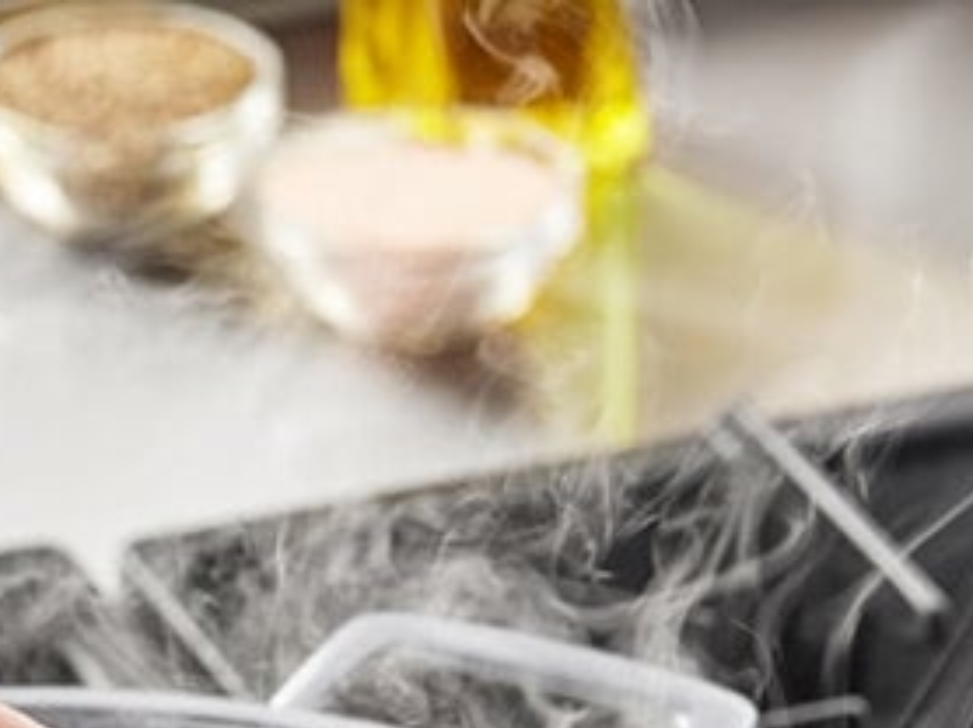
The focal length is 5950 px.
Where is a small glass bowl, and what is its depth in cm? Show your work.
Position in the image: (418, 222)
Edge pixels: (253, 229), (582, 215)
Apparent size = sqrt((582 - 253)^2 + (229 - 215)^2) = 329 px
True size ≈ 8.0 cm
Depth = focal length * true size / apparent size = 5950 * 8.0 / 329 = 144.7 cm
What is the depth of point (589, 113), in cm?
150.2
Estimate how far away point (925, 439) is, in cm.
133.5
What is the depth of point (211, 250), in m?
1.510
